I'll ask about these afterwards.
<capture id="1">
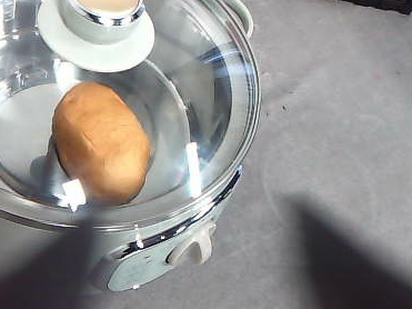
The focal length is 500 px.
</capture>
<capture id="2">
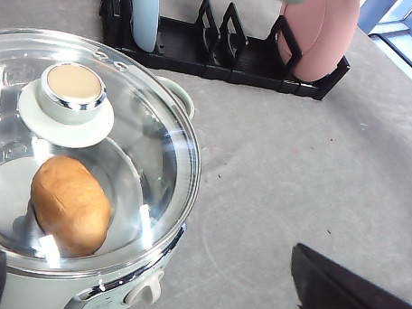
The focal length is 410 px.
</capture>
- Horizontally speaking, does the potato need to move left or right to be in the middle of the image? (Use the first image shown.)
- right
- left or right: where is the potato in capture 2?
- left
